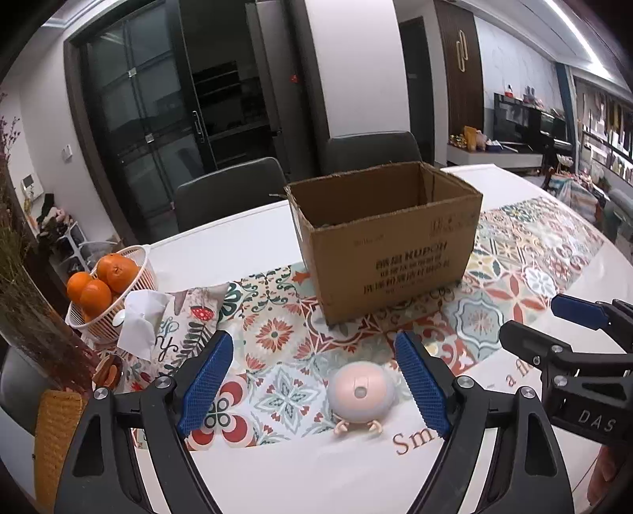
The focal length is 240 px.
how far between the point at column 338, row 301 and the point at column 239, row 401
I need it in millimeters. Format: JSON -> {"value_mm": 175}
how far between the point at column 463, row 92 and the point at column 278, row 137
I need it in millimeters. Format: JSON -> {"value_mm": 2319}
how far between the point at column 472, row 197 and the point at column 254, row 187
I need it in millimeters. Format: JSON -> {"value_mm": 607}
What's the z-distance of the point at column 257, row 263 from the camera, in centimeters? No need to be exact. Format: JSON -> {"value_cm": 46}
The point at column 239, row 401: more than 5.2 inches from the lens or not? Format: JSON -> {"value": true}
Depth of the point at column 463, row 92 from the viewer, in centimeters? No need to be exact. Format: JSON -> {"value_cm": 185}
